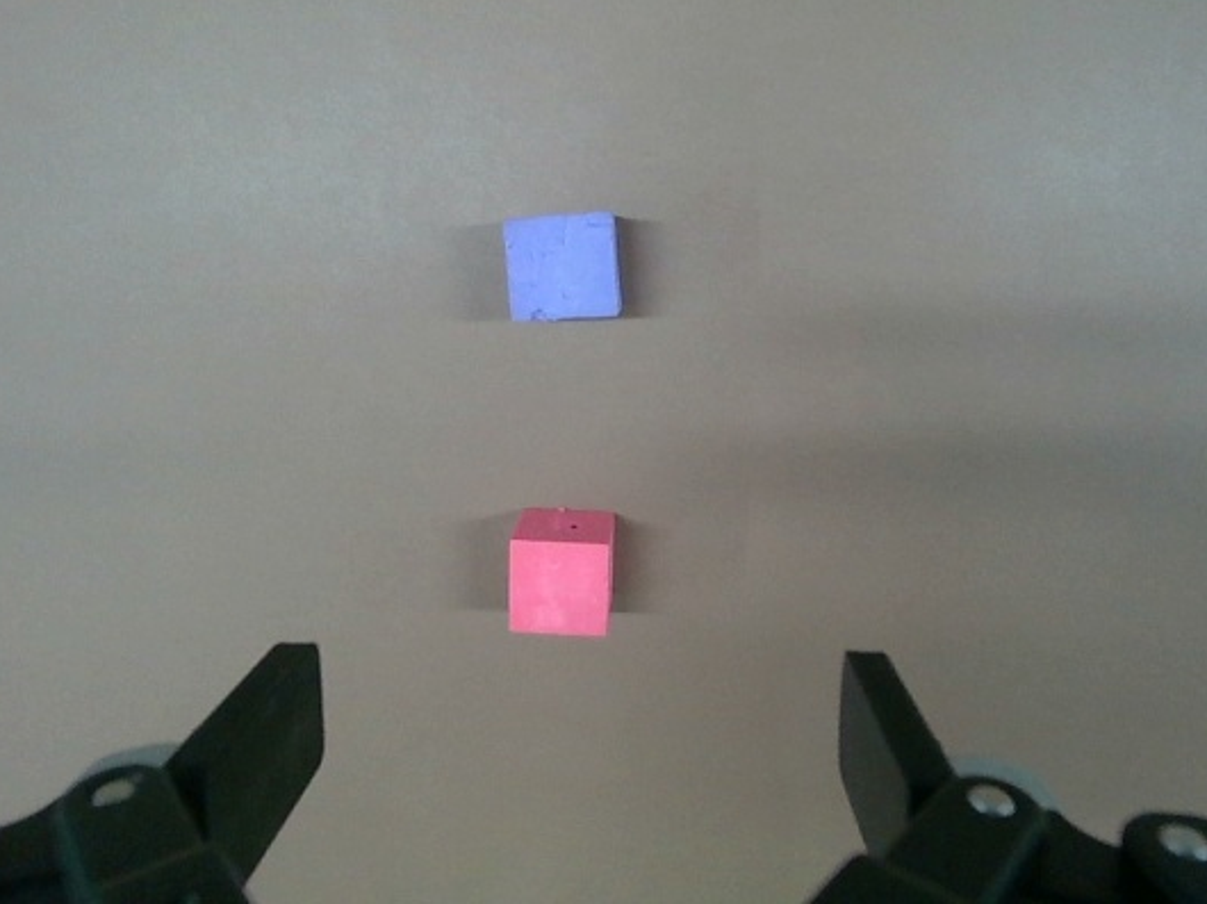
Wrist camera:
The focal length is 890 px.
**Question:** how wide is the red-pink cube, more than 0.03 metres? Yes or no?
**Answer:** yes

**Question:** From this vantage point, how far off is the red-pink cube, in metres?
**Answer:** ~0.53 metres

